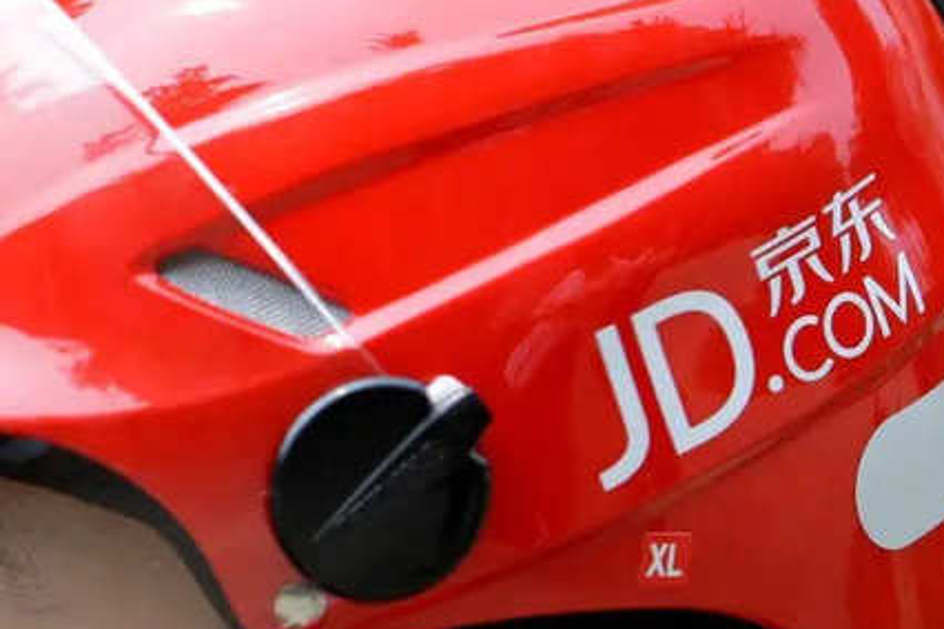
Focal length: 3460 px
(1) Are the camera and the black adjustment dial separated by more than 40 cm?
Solution: yes
(2) How much distance separates the camera from the white sticker?
Solution: 80.6 cm
(3) How far are the white sticker at pixel (938, 446) and point (701, 220) from each other?
Solution: 9.6 cm
(4) Give me the range from the camera to the helmet vent.
Solution: 71.4 cm
(5) Would you say point (419, 554) sits under 38 cm away from the camera?
Solution: no
(6) What depth would a depth sensor at the camera report for point (701, 220)?
Solution: 74.8 cm
(7) please estimate depth for point (683, 224)
Solution: 74.5 cm
